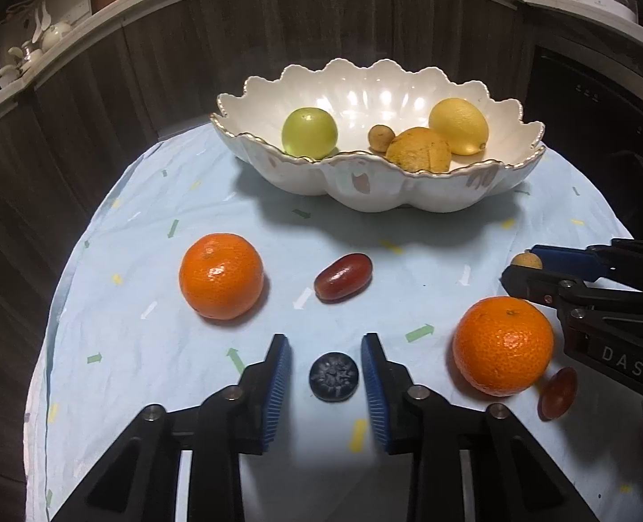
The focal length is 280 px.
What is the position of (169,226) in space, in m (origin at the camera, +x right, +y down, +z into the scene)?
(-0.118, -0.028, 0.190)

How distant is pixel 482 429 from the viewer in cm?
5.9

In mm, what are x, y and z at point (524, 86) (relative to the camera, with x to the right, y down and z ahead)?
(553, -492, 482)

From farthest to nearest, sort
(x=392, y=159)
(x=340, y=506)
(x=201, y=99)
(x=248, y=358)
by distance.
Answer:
(x=201, y=99) → (x=392, y=159) → (x=248, y=358) → (x=340, y=506)

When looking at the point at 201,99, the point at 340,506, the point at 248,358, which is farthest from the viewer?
the point at 201,99

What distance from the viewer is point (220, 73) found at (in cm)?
47.2

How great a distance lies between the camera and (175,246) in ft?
0.572

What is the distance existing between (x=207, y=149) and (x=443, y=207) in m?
0.259

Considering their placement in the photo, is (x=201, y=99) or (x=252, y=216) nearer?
(x=252, y=216)

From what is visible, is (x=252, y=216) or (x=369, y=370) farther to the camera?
(x=252, y=216)

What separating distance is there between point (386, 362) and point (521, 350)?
5.4 centimetres

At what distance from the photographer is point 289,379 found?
0.377 feet

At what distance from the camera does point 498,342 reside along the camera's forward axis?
8.4 centimetres

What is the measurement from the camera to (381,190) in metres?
0.130

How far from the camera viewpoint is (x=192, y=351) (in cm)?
12.5

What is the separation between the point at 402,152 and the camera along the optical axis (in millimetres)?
175

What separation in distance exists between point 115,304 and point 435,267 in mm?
206

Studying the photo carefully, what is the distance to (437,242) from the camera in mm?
163

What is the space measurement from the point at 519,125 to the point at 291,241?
0.743 ft

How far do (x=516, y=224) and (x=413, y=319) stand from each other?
119 mm

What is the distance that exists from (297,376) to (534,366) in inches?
4.05

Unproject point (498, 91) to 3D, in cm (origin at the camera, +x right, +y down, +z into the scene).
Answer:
(48.3, -47.4, 53.0)
